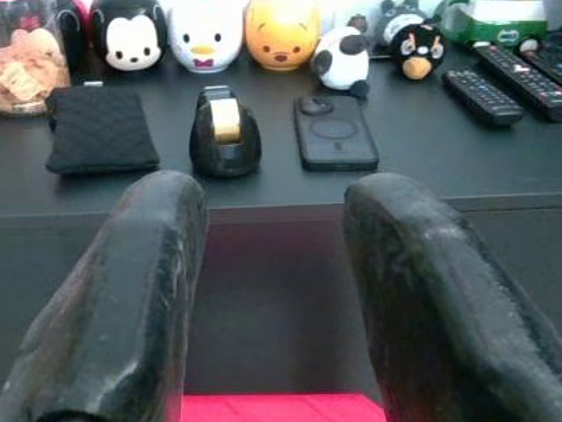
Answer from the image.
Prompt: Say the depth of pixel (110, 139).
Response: In this image, the depth of pixel (110, 139) is roughly 553 millimetres.

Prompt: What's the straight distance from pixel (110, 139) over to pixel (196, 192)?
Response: The distance of pixel (110, 139) from pixel (196, 192) is about 493 millimetres.

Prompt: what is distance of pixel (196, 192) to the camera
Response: The estimated depth of pixel (196, 192) from the camera is 90 millimetres.

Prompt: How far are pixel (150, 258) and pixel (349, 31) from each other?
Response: A straight line from pixel (150, 258) to pixel (349, 31) would be 695 millimetres long.

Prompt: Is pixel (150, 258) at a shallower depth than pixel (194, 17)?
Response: yes

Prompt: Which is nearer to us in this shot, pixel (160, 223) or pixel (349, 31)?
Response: Measured from the camera, the closer of pixel (160, 223) and pixel (349, 31) is pixel (160, 223).

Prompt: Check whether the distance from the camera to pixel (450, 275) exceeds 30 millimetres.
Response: yes

